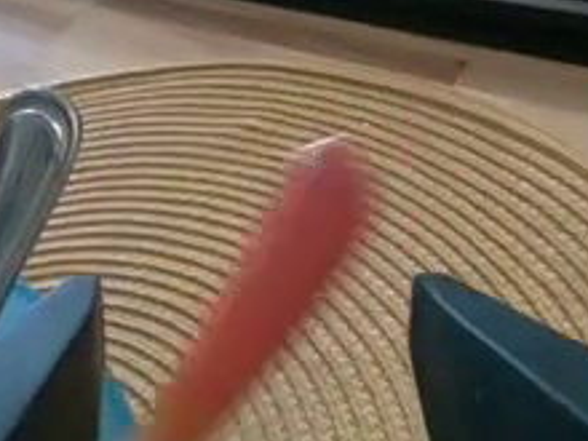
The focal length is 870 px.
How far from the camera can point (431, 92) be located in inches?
11.36

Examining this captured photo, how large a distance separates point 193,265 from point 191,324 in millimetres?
22

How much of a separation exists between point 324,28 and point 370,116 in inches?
2.30

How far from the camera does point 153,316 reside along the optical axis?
0.24m

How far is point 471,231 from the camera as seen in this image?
0.809ft

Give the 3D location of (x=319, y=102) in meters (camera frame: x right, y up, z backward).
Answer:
(0.008, 0.040, -0.296)

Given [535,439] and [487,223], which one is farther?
[487,223]

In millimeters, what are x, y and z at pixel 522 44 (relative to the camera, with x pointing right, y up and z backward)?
(75, 59, -297)

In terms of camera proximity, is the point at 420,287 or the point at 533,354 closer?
the point at 533,354

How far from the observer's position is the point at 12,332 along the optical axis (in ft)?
0.28

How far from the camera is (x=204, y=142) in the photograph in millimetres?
292

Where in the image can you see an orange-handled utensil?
(263, 314)

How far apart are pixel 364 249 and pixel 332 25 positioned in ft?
0.38

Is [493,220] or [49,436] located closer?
[49,436]

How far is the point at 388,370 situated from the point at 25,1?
0.882 feet

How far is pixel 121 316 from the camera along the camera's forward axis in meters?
0.25

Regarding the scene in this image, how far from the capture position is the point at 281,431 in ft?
0.70

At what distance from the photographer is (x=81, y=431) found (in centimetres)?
8.9
